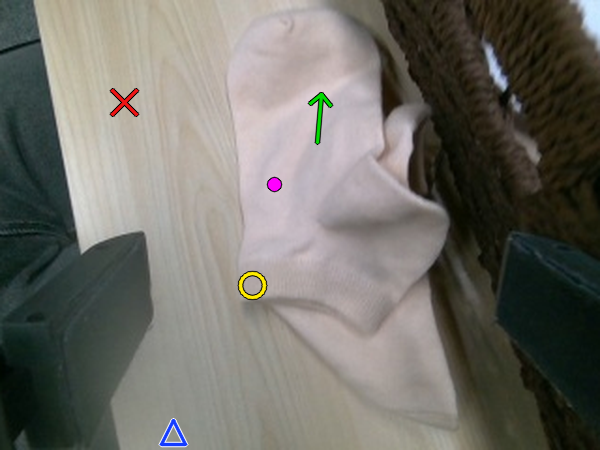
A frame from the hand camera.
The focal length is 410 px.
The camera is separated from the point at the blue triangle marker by 18.5 cm.
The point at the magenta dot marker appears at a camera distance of 20.4 cm.
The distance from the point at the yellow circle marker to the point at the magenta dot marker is 5.3 cm.
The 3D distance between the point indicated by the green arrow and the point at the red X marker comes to 11.0 cm.
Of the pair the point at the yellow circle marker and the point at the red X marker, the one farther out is the point at the red X marker.
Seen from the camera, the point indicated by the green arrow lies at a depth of 21.0 cm.
